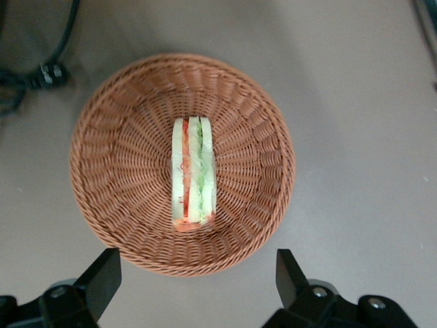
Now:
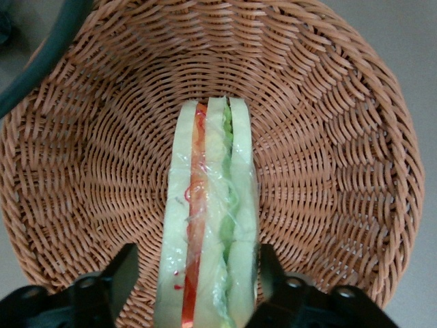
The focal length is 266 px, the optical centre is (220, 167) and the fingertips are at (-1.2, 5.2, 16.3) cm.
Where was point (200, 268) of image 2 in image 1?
[189, 194]
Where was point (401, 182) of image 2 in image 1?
[284, 159]
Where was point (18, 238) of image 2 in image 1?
[82, 197]
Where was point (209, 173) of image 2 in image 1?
[191, 157]
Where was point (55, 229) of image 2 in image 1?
[99, 194]
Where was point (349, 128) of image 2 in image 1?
[263, 132]
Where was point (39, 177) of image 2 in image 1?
[91, 162]
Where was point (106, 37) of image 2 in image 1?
[132, 84]
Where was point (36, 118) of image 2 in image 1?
[91, 129]
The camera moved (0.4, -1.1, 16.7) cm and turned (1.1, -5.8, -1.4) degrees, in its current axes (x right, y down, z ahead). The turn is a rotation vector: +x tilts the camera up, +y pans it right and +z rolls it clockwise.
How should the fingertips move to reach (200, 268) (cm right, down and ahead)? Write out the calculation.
Same point in image 1: (189, 194)
Lens distortion: small
Corrected for the turn = (189, 194) rotated by (-1.1, 5.8, 1.4) degrees = (215, 199)
Shift in y = 199 - 268 = -69 px
Pixels from centre = 199 - 167 = 32 px
Depth = (focal length * move down - pixels from centre * move ahead) / shift = (266 * (-1.1) - 32 * 16.7) / (-69) = (-292.6 - 534.4) / (-69) = -827 / (-69) = 12.0 cm
Right of the camera = (x - centre x) * depth / focal length = (200 - 220) * 12.0 / 266 = -0.9 cm
Down from the camera = (y - centre y) * depth / focal length = (268 - 167) * 12.0 / 266 = 4.6 cm
From the fingertips = (right, down, depth) - fingertips = (-0.9, 4.6, 12.0) - (-1.2, 5.2, 16.3) = (0.3, -0.6, -4.3) cm
Between the fingers? maybe
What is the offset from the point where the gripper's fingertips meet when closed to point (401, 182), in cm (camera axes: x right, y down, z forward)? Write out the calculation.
Same point in image 1: (284, 159)
Lens distortion: small
Corrected for the turn = (284, 159) rotated by (-1.1, 5.8, 1.4) degrees = (313, 166)
Shift in x = 313 - 401 = -88 px
Pixels from centre = 313 - 220 = 93 px
Depth = (focal length * move right - pixels from centre * move ahead) / shift = (266 * 0.4 - 93 * 16.7) / (-88) = (106.4 - 1553.1) / (-88) = -1446.7 / (-88) = 16.4 cm
Right of the camera = (x - centre x) * depth / focal length = (401 - 220) * 16.4 / 266 = 11.2 cm
Down from the camera = (y - centre y) * depth / focal length = (182 - 167) * 16.4 / 266 = 0.9 cm
From the fingertips = (right, down, depth) - fingertips = (11.2, 0.9, 16.4) - (-1.2, 5.2, 16.3) = (12.4, -4.3, 0.1) cm
Between the fingers? no
